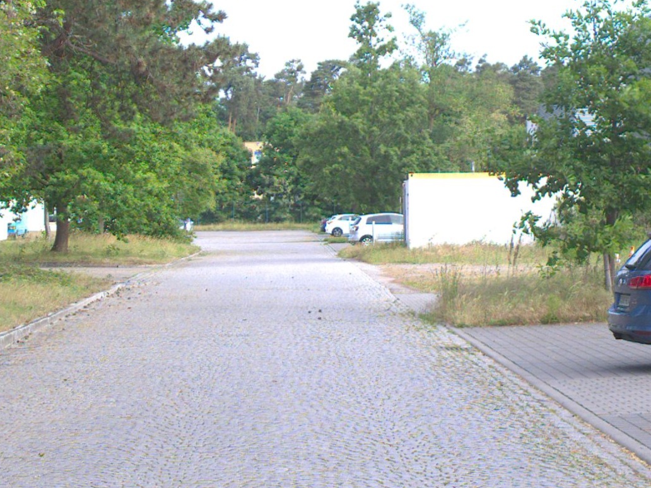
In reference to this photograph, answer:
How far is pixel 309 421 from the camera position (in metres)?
16.3

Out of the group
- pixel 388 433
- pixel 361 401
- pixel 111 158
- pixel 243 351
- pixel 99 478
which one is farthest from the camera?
pixel 111 158

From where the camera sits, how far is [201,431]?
15.5 metres

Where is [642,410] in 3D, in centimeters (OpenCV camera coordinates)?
(266, 140, 1825)

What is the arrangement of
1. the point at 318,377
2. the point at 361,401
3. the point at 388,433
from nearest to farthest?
1. the point at 388,433
2. the point at 361,401
3. the point at 318,377

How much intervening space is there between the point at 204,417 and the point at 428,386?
13.5 feet

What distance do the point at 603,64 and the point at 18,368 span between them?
13533 millimetres

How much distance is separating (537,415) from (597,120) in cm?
1551

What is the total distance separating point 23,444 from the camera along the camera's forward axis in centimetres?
1501

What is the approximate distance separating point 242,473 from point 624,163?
827 inches

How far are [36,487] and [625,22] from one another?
21.7m

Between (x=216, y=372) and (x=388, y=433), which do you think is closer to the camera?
(x=388, y=433)

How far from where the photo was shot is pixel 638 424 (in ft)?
56.5

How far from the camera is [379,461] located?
13.8 metres

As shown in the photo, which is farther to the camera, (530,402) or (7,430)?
(530,402)

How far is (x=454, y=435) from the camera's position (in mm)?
15575

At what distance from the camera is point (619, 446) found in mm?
15814

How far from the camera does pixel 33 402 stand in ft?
60.2

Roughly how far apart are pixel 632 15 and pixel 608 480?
69.2 feet

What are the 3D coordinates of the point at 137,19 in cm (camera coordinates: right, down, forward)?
(-329, -391, 3776)

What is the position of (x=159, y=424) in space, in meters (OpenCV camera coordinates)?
(-1.23, 1.32, 15.95)

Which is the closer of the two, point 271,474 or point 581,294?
point 271,474

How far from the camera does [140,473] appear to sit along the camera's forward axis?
13.1 m
